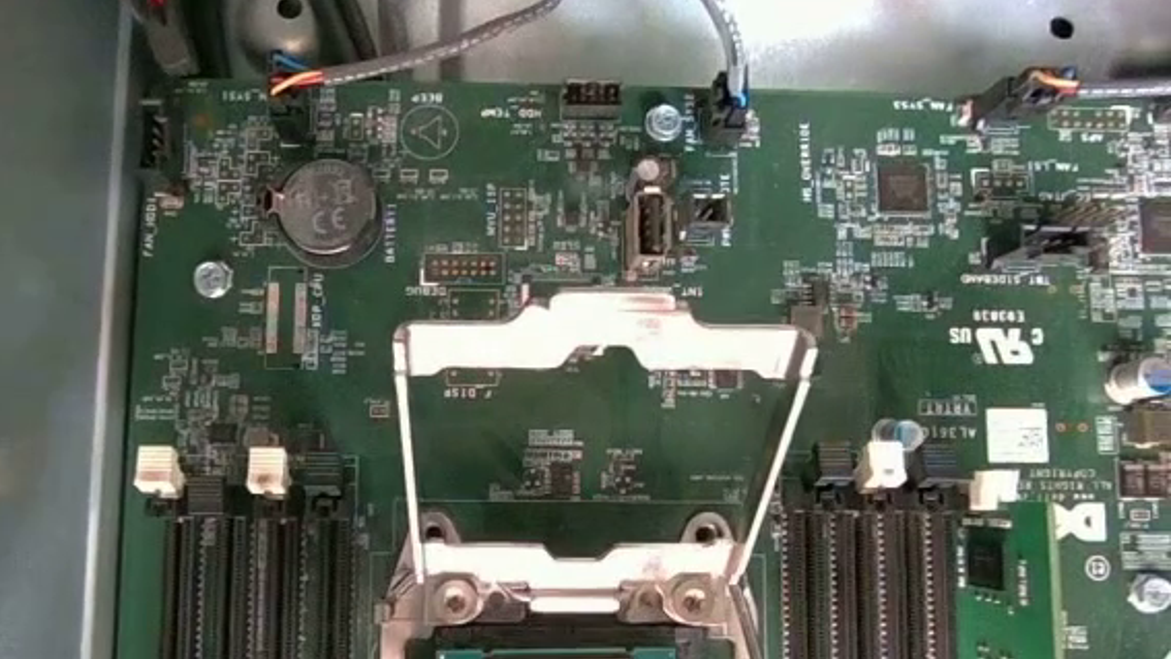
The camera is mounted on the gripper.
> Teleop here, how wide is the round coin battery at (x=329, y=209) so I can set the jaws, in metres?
My estimate is 0.021 metres.
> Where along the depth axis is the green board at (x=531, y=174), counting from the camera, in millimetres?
Maybe 174 millimetres.
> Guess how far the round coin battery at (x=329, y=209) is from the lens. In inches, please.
That's 6.6 inches.
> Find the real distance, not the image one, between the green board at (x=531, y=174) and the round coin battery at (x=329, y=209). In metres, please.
Somewhere around 0.043 metres.
